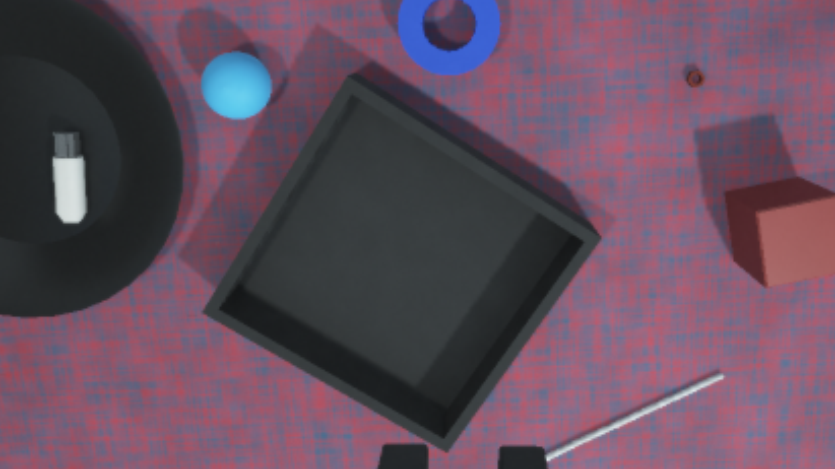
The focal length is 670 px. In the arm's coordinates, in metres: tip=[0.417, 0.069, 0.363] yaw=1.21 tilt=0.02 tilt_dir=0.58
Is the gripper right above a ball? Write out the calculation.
Ball: at (236, 86)
Going straight down, the gripper lands at: (459, 161)
Gap right in the picture ≈ -0.128 m
Gap up in the picture ≈ 0.050 m
Picture right, in the arm's axes = (cos(yaw), sin(yaw)) = (cos(1.21), sin(1.21)) = (0.353, 0.936)
Picture up, in the arm's axes = (-sin(yaw), cos(yaw)) = (-0.936, 0.353)
Move = gap right · picture right + gap up · picture up = -0.128 · (0.353, 0.936) + 0.050 · (-0.936, 0.353) = (-0.092, -0.102) m
Target = tip + move = (0.417, 0.069) + (-0.092, -0.102) = (0.325, -0.033) m
Length of the move = √((-0.092)² + (-0.102)²) = 0.137 m
Lined up (within 0.02 m)? 0.137 ≥ 0.02, so no
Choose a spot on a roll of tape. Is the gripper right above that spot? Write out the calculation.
Roll of tape: at (417, 13)
Going straight down, the gripper lands at: (459, 161)
Gap right in the picture ≈ -0.026 m
Gap up in the picture ≈ 0.093 m
Picture right, in the arm's axes = (cos(yaw), sin(yaw)) = (cos(1.21), sin(1.21)) = (0.353, 0.936)
Picture up, in the arm's axes = (-sin(yaw), cos(yaw)) = (-0.936, 0.353)
Move = gap right · picture right + gap up · picture up = -0.026 · (0.353, 0.936) + 0.093 · (-0.936, 0.353) = (-0.096, 0.008) m
Target = tip + move = (0.417, 0.069) + (-0.096, 0.008) = (0.321, 0.077) m
Length of the move = √((-0.096)² + 0.008²) = 0.096 m
Lined up (within 0.02 m)? 0.096 ≥ 0.02, so no
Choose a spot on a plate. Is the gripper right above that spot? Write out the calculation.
Plate: at (5, 151)
Going straight down, the gripper lands at: (459, 161)
Gap right in the picture ≈ -0.287 m
Gap up in the picture ≈ 0.003 m
Picture right, in the arm's axes = (cos(yaw), sin(yaw)) = (cos(1.21), sin(1.21)) = (0.353, 0.936)
Picture up, in the arm's axes = (-sin(yaw), cos(yaw)) = (-0.936, 0.353)
Move = gap right · picture right + gap up · picture up = -0.287 · (0.353, 0.936) + 0.003 · (-0.936, 0.353) = (-0.104, -0.268) m
Target = tip + move = (0.417, 0.069) + (-0.104, -0.268) = (0.313, -0.199) m
Length of the move = √((-0.104)² + (-0.268)²) = 0.287 m
Lined up (within 0.02 m)? 0.287 ≥ 0.02, so no
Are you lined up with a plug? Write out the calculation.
Plug: at (70, 177)
Going straight down, the gripper lands at: (459, 161)
Gap right in the picture ≈ -0.240 m
Gap up in the picture ≈ -0.010 m
Picture right, in the arm's axes = (cos(yaw), sin(yaw)) = (cos(1.21), sin(1.21)) = (0.353, 0.936)
Picture up, in the arm's axes = (-sin(yaw), cos(yaw)) = (-0.936, 0.353)
Move = gap right · picture right + gap up · picture up = -0.240 · (0.353, 0.936) + (-0.010) · (-0.936, 0.353) = (-0.075, -0.228) m
Target = tip + move = (0.417, 0.069) + (-0.075, -0.228) = (0.342, -0.159) m
Length of the move = √((-0.075)² + (-0.228)²) = 0.240 m
Lined up (within 0.02 m)? 0.240 ≥ 0.02, so no
